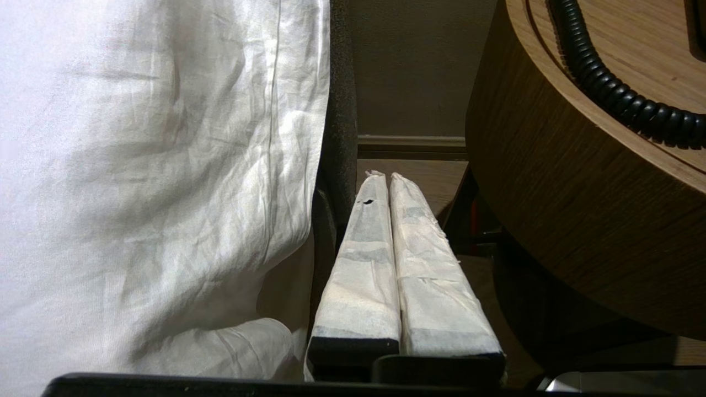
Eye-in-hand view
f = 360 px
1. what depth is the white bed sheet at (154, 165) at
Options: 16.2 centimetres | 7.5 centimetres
16.2 centimetres
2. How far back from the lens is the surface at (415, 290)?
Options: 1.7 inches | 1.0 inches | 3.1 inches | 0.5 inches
3.1 inches
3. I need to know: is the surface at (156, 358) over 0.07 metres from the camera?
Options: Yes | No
Yes
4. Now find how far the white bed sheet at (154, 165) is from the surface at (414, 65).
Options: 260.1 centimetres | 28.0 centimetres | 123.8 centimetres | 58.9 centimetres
58.9 centimetres
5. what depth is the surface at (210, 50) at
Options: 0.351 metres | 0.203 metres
0.203 metres
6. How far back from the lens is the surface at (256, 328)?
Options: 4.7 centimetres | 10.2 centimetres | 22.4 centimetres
22.4 centimetres
